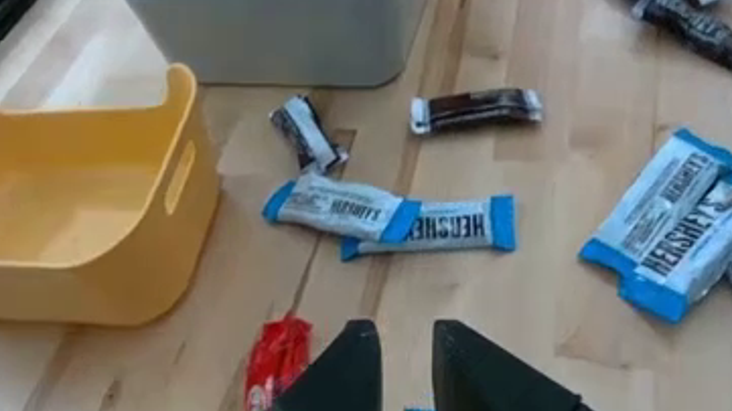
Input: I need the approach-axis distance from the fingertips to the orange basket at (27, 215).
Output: 311mm
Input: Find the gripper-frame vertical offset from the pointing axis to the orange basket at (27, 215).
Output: down by 81mm
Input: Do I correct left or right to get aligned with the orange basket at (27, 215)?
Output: left
